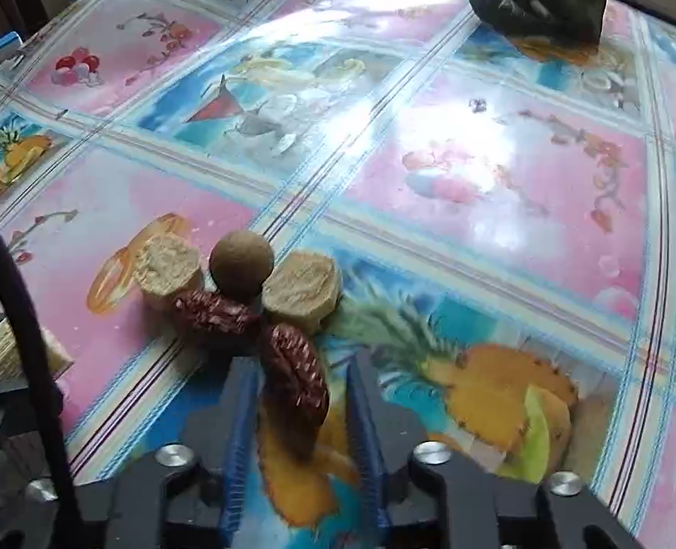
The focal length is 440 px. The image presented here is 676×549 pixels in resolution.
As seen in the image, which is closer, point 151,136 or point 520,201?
point 520,201

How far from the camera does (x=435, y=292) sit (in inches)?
5.76

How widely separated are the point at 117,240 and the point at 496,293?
15.2 cm

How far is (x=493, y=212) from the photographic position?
165mm

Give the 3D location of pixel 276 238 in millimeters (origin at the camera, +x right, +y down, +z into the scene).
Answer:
(-23, -13, 163)

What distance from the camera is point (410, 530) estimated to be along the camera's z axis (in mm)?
66

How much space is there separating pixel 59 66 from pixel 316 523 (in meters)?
0.363

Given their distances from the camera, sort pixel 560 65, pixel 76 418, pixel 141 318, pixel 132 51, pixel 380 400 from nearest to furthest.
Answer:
pixel 380 400, pixel 76 418, pixel 141 318, pixel 560 65, pixel 132 51

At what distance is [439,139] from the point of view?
193mm

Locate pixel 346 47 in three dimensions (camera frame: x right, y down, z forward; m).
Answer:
(0.008, -0.147, 0.256)

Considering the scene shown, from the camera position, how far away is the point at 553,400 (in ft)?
0.397

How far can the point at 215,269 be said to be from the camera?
0.138m

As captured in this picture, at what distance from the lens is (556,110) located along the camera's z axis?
20.7 centimetres

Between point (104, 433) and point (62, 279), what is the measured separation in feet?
0.248

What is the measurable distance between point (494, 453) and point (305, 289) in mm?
76

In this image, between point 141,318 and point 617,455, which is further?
point 141,318

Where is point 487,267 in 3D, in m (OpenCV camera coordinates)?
(0.054, -0.002, 0.151)

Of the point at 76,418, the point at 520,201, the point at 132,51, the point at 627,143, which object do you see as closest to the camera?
the point at 76,418

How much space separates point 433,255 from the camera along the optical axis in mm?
155

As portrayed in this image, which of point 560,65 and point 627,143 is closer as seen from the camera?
point 627,143

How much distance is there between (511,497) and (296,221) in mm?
126

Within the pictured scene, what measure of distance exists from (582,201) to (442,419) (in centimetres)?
11.5

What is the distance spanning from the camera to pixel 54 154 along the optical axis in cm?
21.5
